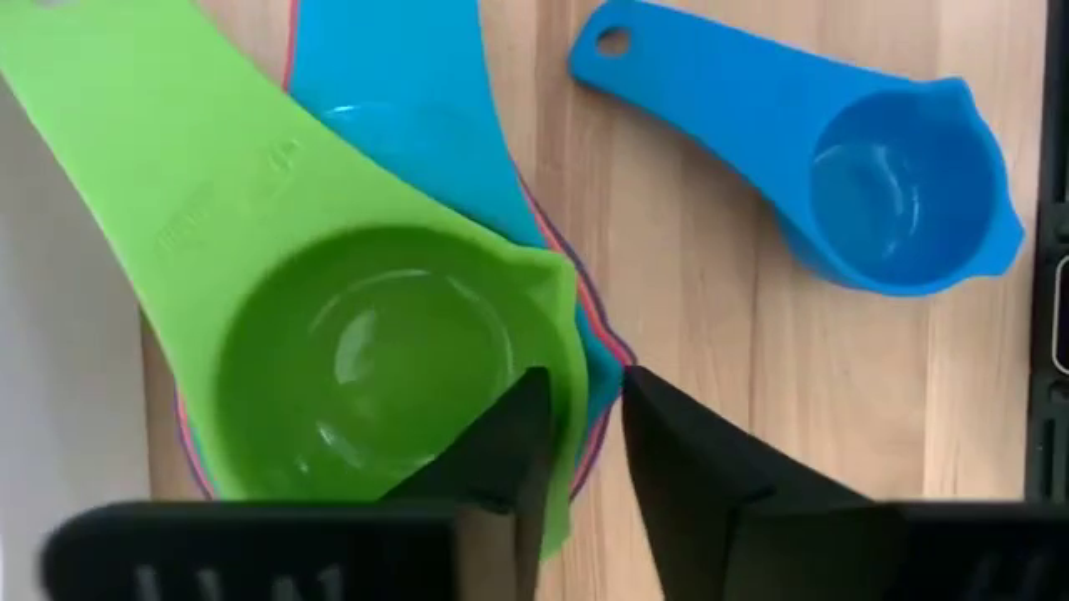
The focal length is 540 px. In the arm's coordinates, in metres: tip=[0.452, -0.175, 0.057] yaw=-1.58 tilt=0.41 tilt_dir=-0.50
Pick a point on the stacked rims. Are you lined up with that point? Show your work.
Stacked rims: at (582, 364)
Going straight down, the gripper lands at: (589, 400)
Offset right in the picture ≈ -0.002 m
Offset up in the picture ≈ 0.008 m
Picture right, in the arm's axes = (cos(yaw), sin(yaw)) = (cos(-1.58), sin(-1.58)) = (-0.009, -1.000)
Picture up, in the arm's axes = (-sin(yaw), cos(yaw)) = (1.000, -0.009)
Move = offset right · picture right + offset up · picture up = -0.002 · (-0.009, -1.000) + 0.008 · (1.000, -0.009) = (0.008, 0.002) m
Goal = tip + move = (0.452, -0.175) + (0.008, 0.002) = (0.460, -0.173) m
Length of the move = √(0.008² + 0.002²) = 0.008 m
Lined up (within 0.02 m)? 0.008 < 0.02, so yes
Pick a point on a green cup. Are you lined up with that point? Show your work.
Green cup: at (361, 349)
Going straight down, the gripper lands at: (589, 400)
Offset right in the picture ≈ -0.046 m
Offset up in the picture ≈ 0.011 m
Picture right, in the arm's axes = (cos(yaw), sin(yaw)) = (cos(-1.58), sin(-1.58)) = (-0.009, -1.000)
Picture up, in the arm's axes = (-sin(yaw), cos(yaw)) = (1.000, -0.009)
Move = offset right · picture right + offset up · picture up = -0.046 · (-0.009, -1.000) + 0.011 · (1.000, -0.009) = (0.011, 0.046) m
Goal = tip + move = (0.452, -0.175) + (0.011, 0.046) = (0.463, -0.129) m
Length of the move = √(0.011² + 0.046²) = 0.047 m
Lined up (within 0.02 m)? 0.047 ≥ 0.02, so no
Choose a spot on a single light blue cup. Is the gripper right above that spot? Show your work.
Single light blue cup: at (884, 184)
Going straight down, the gripper lands at: (589, 400)
Offset right in the picture ≈ 0.112 m
Offset up in the picture ≈ 0.059 m
Picture right, in the arm's axes = (cos(yaw), sin(yaw)) = (cos(-1.58), sin(-1.58)) = (-0.009, -1.000)
Picture up, in the arm's axes = (-sin(yaw), cos(yaw)) = (1.000, -0.009)
Move = offset right · picture right + offset up · picture up = 0.112 · (-0.009, -1.000) + 0.059 · (1.000, -0.009) = (0.058, -0.113) m
Goal = tip + move = (0.452, -0.175) + (0.058, -0.113) = (0.510, -0.288) m
Length of the move = √(0.058² + (-0.113)²) = 0.127 m
Lined up (within 0.02 m)? 0.127 ≥ 0.02, so no
